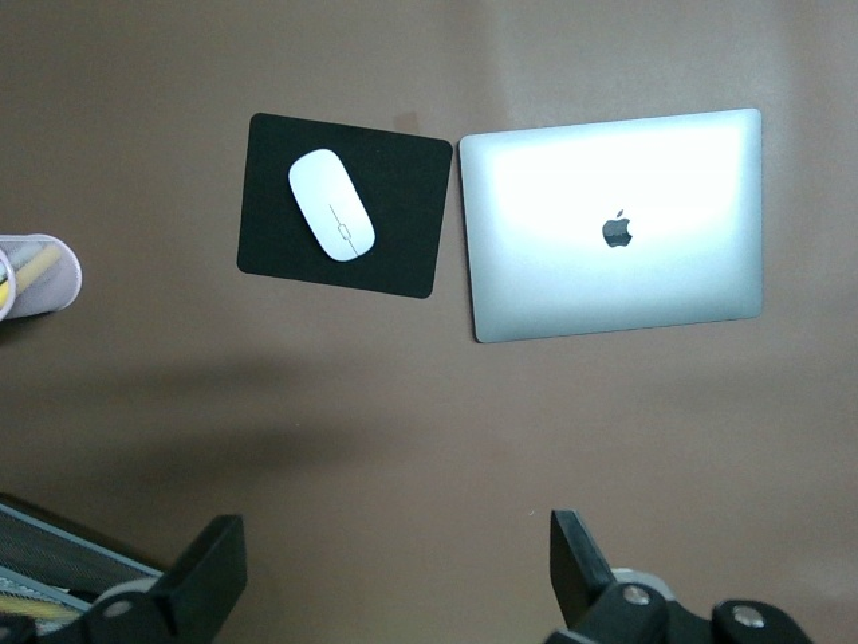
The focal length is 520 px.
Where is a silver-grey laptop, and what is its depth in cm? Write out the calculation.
Position in the image: (606, 227)
Edges: (466, 240), (760, 212)
Span in the image = sqrt((760 - 466)**2 + (240 - 212)**2) = 295 px
Physical span ~ 30.2 cm
Distance = focal length * physical span / span in the image = 520 * 30.2 / 295 = 53.2 cm
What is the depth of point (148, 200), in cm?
53.0
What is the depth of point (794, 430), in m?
0.566
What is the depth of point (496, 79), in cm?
51.2
